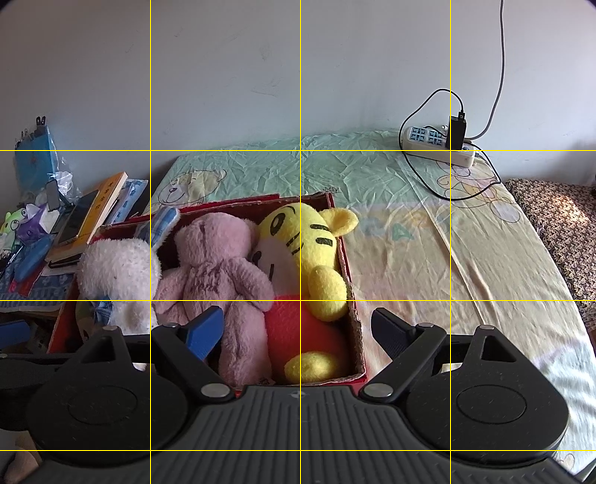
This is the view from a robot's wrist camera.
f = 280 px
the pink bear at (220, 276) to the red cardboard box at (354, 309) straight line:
10 centimetres
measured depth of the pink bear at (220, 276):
20 centimetres
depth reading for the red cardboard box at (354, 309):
19 centimetres
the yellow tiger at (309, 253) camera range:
21 centimetres
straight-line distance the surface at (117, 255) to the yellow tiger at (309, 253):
15 centimetres
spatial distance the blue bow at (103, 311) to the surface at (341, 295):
18 centimetres
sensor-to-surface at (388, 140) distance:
61 centimetres
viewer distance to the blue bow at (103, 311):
17 centimetres
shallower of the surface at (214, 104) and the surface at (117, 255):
the surface at (117, 255)
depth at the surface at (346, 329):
20 centimetres
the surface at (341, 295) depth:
19 centimetres
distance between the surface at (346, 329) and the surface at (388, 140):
54 centimetres
